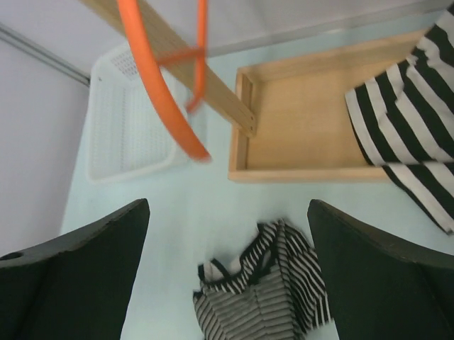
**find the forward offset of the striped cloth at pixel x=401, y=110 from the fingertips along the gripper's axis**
0.275 meters

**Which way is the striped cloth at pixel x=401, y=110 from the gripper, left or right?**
right

